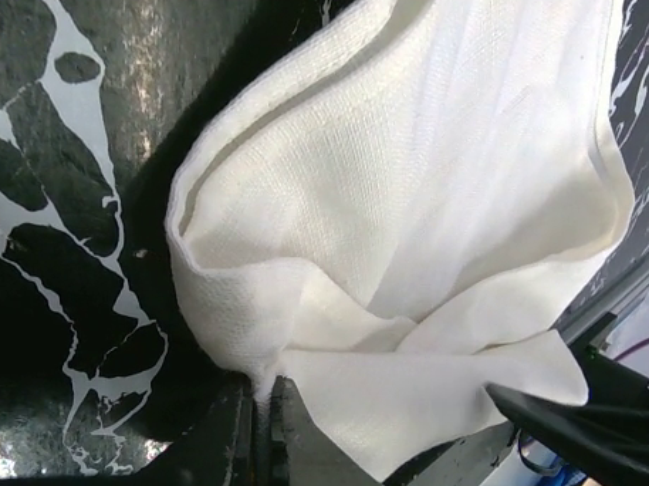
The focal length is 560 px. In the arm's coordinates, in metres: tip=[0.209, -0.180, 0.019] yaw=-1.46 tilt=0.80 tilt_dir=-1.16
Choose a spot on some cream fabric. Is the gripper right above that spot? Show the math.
Cream fabric: pixel (389, 216)
Going straight down, the gripper lands at: (238, 364)
Offset right in the picture: about 0.055 m
Offset up in the picture: about 0.029 m
Picture right, in the arm's axes = (cos(yaw), sin(yaw)) = (cos(-1.46), sin(-1.46)) = (0.111, -0.994)
Picture up, in the arm's axes = (-sin(yaw), cos(yaw)) = (0.994, 0.111)
Move = offset right * picture right + offset up * picture up = 0.055 * (0.111, -0.994) + 0.029 * (0.994, 0.111) = (0.035, -0.051) m
Target = tip + move = (0.209, -0.180) + (0.035, -0.051) = (0.244, -0.231) m
Length of the move = sqrt(0.035^2 + (-0.051)^2) = 0.062 m
Lined up (within 0.02 m)? 0.062 >= 0.02, so no
